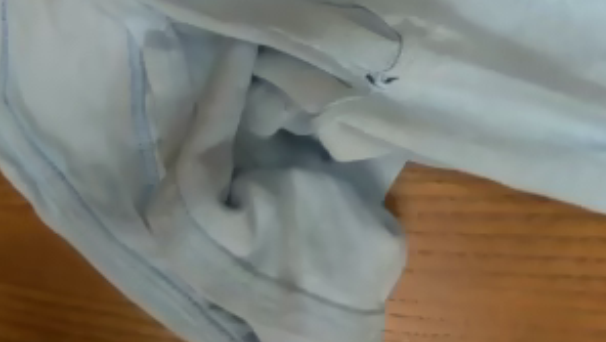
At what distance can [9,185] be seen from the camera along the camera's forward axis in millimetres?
248

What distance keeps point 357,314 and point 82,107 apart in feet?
0.40

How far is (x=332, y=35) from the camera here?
19.7 centimetres

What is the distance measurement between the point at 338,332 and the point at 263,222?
0.05 meters

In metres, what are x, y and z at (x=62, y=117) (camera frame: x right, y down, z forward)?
(-0.088, -0.019, 0.238)

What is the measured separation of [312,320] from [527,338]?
0.09 meters

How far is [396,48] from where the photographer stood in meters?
0.19

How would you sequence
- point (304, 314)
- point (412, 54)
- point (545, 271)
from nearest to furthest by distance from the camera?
point (412, 54) → point (304, 314) → point (545, 271)

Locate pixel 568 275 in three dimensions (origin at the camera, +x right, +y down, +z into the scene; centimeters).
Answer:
(9.9, 3.9, 25.6)

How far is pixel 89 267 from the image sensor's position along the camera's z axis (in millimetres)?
256

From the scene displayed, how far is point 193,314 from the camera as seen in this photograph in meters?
0.26

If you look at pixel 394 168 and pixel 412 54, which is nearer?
pixel 412 54

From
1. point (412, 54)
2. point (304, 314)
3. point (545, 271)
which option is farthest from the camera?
point (545, 271)

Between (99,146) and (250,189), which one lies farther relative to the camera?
(99,146)

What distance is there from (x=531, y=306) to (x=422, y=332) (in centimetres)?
4.2

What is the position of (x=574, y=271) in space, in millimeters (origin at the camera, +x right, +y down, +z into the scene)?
(101, 38, 255)

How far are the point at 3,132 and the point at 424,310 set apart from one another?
6.76 inches

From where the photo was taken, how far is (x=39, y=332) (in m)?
0.26

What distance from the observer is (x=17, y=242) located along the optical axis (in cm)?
25.3

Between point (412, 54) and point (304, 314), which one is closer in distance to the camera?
point (412, 54)

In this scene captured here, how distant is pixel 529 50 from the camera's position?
0.21 m

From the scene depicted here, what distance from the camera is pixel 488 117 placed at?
0.666ft

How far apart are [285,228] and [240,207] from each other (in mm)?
17
